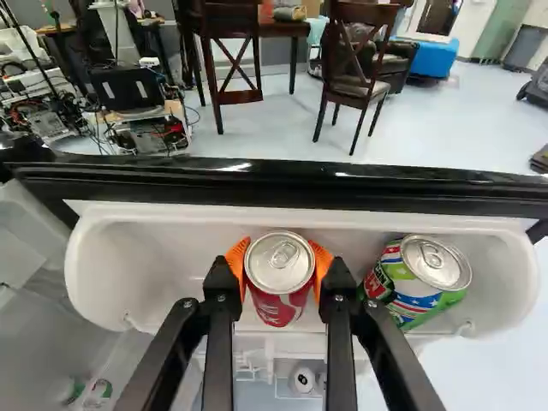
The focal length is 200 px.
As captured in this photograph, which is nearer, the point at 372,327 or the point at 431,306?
the point at 372,327

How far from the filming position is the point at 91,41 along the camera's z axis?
65.02 inches

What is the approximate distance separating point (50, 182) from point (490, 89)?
536.8cm

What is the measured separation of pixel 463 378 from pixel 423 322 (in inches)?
32.59

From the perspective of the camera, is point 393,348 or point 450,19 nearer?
point 393,348

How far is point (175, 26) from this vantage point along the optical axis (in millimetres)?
2175

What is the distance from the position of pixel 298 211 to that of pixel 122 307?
18.6 centimetres

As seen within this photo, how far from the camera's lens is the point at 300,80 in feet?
10.293

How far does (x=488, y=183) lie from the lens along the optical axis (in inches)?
5.77

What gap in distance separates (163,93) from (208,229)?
147.0 cm

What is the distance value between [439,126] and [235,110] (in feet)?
7.262

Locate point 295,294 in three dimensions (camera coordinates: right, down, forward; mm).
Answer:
(11, 63, 159)

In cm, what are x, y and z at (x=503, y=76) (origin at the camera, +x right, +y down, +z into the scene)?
(476.5, -295.4, 418.3)

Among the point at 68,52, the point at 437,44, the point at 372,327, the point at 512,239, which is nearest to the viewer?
the point at 372,327

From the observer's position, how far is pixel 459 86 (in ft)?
10.943

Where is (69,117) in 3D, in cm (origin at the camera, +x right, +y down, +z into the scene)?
(-171.5, -77.7, 160.2)

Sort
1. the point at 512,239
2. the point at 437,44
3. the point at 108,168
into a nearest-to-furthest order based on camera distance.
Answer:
the point at 108,168 < the point at 512,239 < the point at 437,44

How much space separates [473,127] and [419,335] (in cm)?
302.1

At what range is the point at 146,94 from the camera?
1.154 m

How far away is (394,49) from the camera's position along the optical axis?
2483 millimetres

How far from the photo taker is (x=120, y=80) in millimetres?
1071

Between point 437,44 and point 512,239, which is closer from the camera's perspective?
point 512,239

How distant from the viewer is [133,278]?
19.4 centimetres
